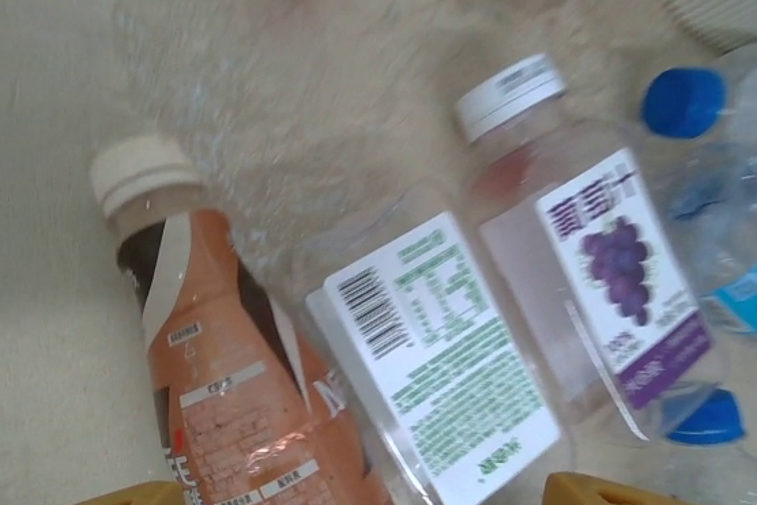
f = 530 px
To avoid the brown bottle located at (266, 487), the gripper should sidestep right.
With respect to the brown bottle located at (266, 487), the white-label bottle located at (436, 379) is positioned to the right in the frame.
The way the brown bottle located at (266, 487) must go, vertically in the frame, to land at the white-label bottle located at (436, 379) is up.
